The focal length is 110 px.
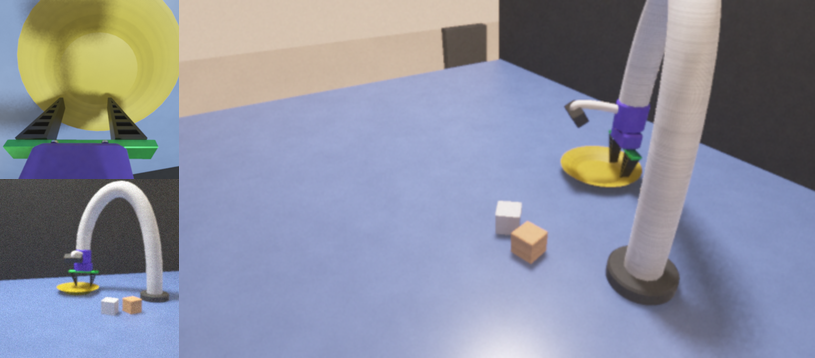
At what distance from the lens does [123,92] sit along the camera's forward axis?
130 mm

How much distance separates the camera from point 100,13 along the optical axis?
84 mm

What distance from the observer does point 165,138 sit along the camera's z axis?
0.181m

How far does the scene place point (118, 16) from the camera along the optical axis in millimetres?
84

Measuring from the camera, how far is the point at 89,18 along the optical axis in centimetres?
8.7

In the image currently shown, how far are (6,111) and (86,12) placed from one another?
16.7 centimetres

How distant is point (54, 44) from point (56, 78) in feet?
0.119

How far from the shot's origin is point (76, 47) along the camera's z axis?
4.15 inches

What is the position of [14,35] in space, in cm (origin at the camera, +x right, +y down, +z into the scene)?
(-7.0, -5.1, 10.7)

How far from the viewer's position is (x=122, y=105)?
0.446 feet

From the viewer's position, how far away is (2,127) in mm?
185

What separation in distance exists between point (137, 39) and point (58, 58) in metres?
0.076

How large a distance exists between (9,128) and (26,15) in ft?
0.563

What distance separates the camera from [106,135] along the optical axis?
18.5cm

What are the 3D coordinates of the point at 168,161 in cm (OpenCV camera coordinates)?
(16.4, 15.0, 22.3)

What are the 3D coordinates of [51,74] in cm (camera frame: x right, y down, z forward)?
(-3.9, -1.6, 11.8)
